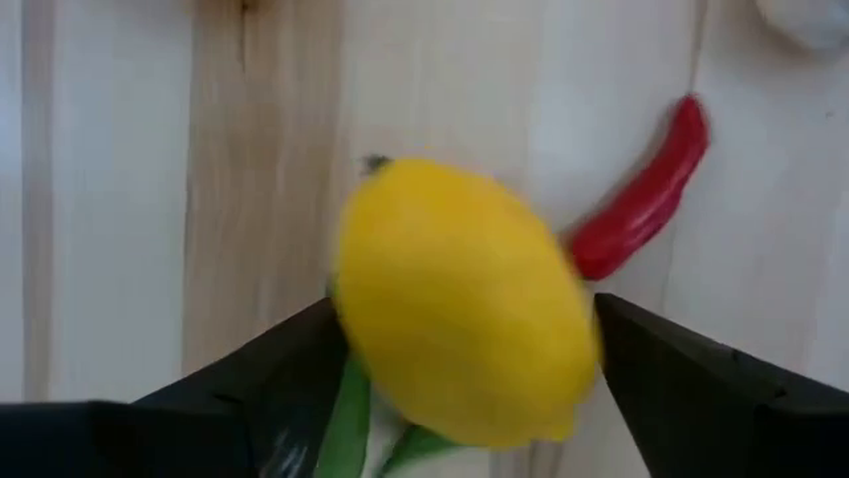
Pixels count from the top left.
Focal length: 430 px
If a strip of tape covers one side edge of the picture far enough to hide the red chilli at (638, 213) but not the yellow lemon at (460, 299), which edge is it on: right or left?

right

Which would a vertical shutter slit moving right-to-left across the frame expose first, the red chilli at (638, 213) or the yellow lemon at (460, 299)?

the red chilli

